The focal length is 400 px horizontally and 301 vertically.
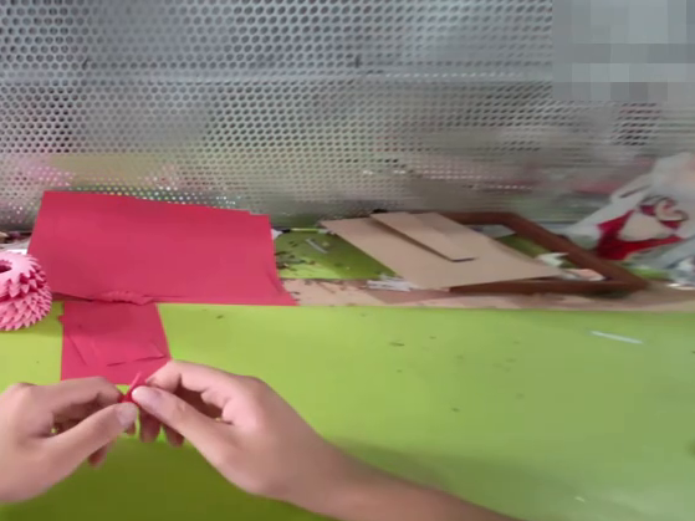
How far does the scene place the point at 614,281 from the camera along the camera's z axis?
77.6 cm

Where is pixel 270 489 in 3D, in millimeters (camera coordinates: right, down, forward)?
(-24, 154, 206)

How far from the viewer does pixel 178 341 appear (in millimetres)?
380

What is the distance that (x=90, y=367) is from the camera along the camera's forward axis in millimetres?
303

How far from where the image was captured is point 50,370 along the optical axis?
0.917 feet

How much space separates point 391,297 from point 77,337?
0.397m

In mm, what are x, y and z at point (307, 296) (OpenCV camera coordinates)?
(-33, 55, 559)

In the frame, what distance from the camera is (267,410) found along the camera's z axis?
0.743ft

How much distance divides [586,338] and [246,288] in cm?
34.1

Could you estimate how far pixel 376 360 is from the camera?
46.1cm

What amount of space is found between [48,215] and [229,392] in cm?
41.1

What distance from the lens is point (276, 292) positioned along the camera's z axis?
1.760 ft

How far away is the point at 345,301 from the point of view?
0.571 metres

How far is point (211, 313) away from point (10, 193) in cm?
54.8

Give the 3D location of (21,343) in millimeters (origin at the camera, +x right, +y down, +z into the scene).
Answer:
(-266, 94, 294)

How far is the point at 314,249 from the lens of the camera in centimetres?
68.6
